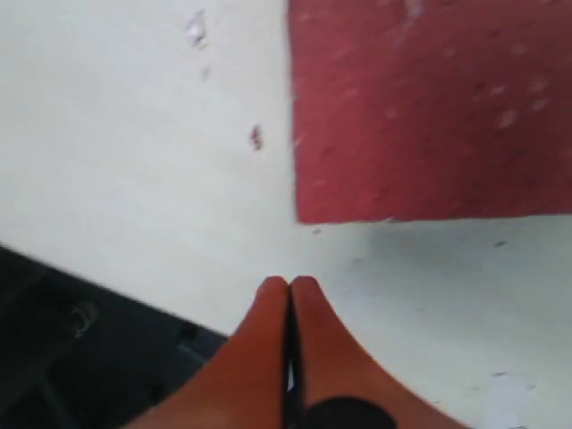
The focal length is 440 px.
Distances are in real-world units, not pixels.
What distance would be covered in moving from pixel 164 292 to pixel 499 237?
160mm

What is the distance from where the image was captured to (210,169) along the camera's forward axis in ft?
0.60

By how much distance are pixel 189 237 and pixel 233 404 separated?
0.15 meters

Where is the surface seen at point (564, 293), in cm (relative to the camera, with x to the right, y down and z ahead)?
(12.3, 4.3, 19.5)

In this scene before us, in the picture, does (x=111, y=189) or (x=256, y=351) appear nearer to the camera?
(x=256, y=351)

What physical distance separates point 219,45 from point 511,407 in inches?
9.41

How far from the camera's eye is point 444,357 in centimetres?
22.7

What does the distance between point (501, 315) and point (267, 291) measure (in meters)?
0.15

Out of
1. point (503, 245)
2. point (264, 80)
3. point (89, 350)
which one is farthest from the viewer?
point (89, 350)

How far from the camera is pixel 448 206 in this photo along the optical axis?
0.354ft

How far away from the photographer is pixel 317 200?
0.369 ft

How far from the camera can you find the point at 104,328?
1.42m

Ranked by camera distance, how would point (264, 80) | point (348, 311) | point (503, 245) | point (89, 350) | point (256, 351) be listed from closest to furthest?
point (256, 351) → point (264, 80) → point (503, 245) → point (348, 311) → point (89, 350)

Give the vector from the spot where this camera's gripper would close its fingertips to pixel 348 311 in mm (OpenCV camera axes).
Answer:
(30, 26, 100)

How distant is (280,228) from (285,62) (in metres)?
0.07

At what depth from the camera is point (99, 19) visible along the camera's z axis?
0.15 meters

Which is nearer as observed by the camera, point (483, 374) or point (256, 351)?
point (256, 351)

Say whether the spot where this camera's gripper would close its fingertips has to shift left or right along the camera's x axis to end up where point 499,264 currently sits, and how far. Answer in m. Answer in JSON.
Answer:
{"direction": "right", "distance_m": 0.091}

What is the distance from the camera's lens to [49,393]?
1403 mm

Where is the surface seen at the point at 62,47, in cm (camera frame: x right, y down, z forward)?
(-7.9, -5.2, 15.8)

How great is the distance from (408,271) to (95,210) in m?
0.14

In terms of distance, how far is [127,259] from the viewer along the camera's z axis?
217mm

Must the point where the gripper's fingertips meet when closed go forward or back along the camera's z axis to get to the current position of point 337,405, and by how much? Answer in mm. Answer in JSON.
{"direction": "back", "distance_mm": 57}

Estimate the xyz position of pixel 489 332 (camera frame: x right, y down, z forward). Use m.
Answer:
(0.098, 0.066, 0.213)

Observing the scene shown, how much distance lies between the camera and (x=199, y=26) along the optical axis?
0.15 meters

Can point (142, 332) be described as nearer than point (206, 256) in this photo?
No

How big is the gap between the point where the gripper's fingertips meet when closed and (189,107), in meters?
0.09
